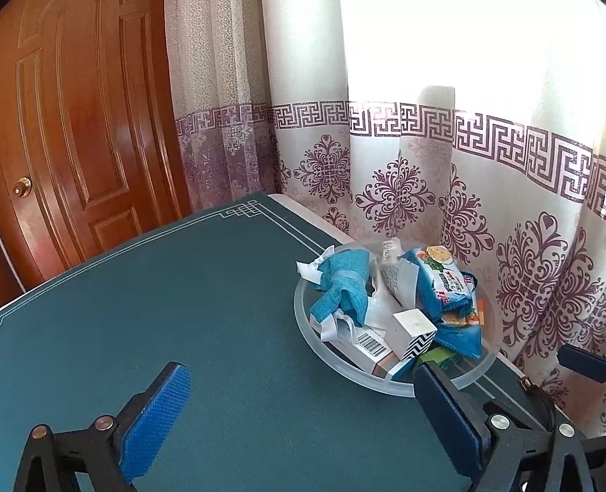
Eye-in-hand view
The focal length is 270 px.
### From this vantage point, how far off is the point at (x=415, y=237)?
Approximately 0.435 meters.

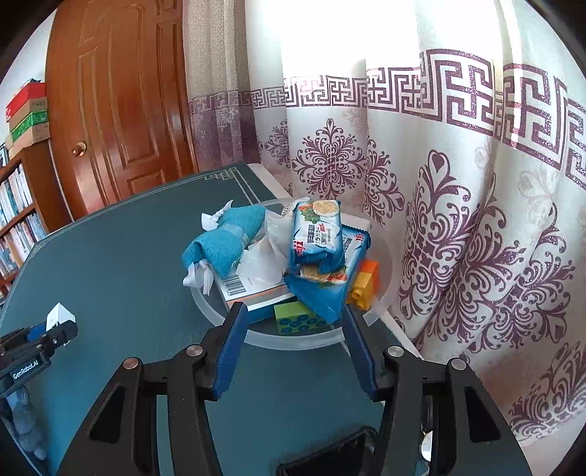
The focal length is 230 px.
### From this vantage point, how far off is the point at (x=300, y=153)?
Approximately 0.325 meters.

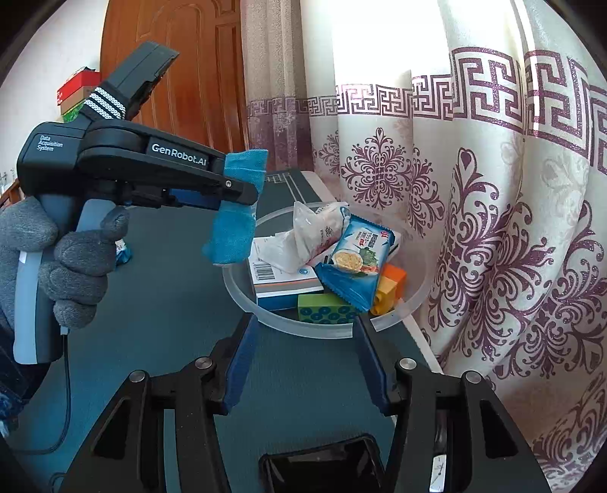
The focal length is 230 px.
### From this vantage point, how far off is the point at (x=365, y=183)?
Approximately 0.346 meters.

